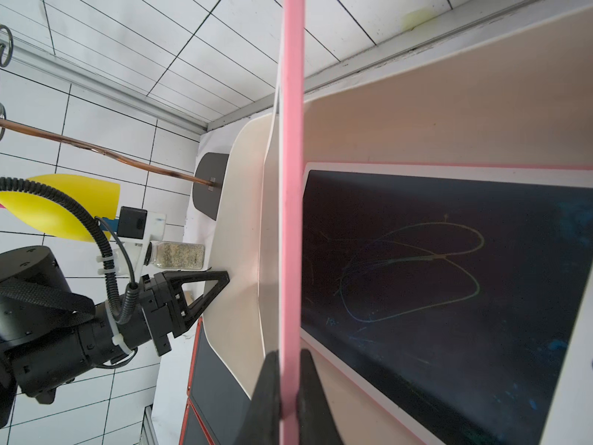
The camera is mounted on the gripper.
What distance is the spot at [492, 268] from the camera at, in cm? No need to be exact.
It's 16 cm away.
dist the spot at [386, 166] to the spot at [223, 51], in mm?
Around 289 mm.
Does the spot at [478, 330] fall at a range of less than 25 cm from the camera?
Yes
